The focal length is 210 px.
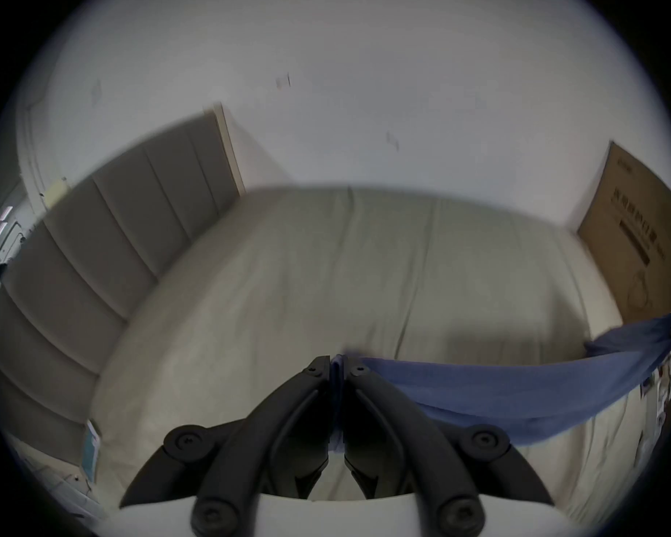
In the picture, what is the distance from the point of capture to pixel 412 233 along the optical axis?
46.4cm

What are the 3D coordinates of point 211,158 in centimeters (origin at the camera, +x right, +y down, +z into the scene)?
(-42.2, -37.7, 56.2)

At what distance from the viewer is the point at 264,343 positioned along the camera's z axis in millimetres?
297

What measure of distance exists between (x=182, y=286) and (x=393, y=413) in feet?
1.691

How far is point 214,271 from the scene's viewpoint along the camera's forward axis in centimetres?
42.6

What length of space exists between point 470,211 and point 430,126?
0.935ft

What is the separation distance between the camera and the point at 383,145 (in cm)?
56.9

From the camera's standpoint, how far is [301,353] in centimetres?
28.4

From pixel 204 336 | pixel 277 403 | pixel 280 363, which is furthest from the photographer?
pixel 204 336

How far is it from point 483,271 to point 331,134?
583 mm

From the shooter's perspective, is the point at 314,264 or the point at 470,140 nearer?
the point at 314,264

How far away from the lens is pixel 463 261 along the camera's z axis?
1.279 feet

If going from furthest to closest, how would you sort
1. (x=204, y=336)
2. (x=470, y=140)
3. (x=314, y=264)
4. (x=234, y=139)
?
(x=234, y=139), (x=470, y=140), (x=314, y=264), (x=204, y=336)

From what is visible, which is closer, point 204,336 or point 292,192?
point 204,336

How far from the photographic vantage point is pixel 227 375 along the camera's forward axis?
0.260 metres

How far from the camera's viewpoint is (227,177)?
0.660 meters

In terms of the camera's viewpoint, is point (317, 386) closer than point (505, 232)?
Yes

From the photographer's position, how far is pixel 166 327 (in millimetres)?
323

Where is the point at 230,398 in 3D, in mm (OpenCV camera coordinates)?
(-151, 186, 235)

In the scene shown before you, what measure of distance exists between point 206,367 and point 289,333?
15.5 centimetres

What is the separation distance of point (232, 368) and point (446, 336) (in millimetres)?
335

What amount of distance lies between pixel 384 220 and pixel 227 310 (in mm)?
413

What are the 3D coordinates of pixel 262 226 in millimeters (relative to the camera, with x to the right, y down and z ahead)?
(-196, -113, 531)
